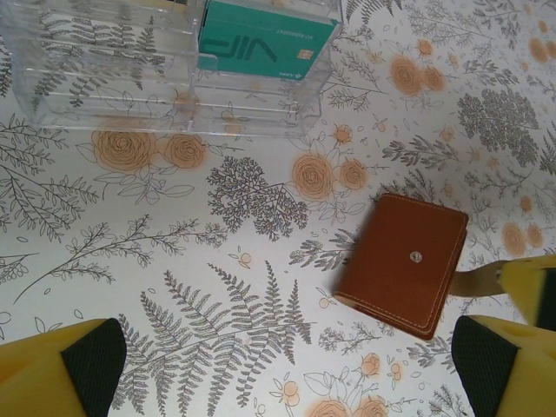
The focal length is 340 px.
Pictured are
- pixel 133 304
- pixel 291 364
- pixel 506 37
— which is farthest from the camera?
pixel 506 37

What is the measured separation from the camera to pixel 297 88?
29.8 cm

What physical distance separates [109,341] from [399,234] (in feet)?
0.765

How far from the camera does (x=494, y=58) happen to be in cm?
43.8

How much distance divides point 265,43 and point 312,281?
177 millimetres

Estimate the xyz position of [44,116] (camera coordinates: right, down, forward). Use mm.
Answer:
(-152, -59, 215)

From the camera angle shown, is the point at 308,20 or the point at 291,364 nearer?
the point at 308,20

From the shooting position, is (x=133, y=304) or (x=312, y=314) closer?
(x=133, y=304)

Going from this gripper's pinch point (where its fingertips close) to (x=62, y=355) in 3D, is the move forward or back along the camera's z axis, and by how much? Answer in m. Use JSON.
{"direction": "back", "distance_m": 0.023}

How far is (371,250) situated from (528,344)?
202 mm

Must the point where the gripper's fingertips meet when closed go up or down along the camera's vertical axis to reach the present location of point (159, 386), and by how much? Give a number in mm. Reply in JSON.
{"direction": "down", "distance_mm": 77}

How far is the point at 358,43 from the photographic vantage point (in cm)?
34.2

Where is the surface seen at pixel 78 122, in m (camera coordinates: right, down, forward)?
(-0.134, -0.057, 0.222)

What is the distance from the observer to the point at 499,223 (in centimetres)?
37.5

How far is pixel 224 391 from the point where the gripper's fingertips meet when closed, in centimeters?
16.4

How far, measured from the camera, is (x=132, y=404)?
203mm

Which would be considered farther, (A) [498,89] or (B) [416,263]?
(A) [498,89]

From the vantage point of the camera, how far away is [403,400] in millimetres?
280

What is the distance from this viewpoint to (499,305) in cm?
34.9

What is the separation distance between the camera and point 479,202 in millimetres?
368

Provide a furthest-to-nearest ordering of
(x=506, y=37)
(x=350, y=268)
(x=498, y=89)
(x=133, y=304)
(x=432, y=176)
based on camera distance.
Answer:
1. (x=506, y=37)
2. (x=498, y=89)
3. (x=432, y=176)
4. (x=350, y=268)
5. (x=133, y=304)

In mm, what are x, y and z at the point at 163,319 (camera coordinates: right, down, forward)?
(-76, 72, 220)

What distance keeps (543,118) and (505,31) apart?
130 mm

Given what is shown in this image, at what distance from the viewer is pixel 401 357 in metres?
0.288

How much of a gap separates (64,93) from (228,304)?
0.180 meters

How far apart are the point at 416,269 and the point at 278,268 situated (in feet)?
0.341

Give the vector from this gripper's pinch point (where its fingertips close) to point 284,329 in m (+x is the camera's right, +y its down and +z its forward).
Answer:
(0.001, 0.055, 0.157)
